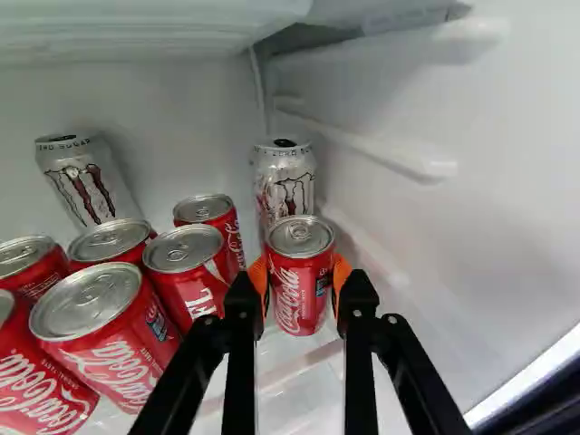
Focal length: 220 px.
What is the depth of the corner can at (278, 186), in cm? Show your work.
Physical size: about 5.8 cm
Opposite edges: (254, 190), (315, 182)
Size in the image = sqrt((315 - 254)^2 + (190 - 182)^2) = 62 px
Distance = focal length * physical size / size in the image = 220 * 5.8 / 62 = 20.6 cm
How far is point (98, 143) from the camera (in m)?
0.225
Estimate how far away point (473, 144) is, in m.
0.102
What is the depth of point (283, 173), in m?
0.189
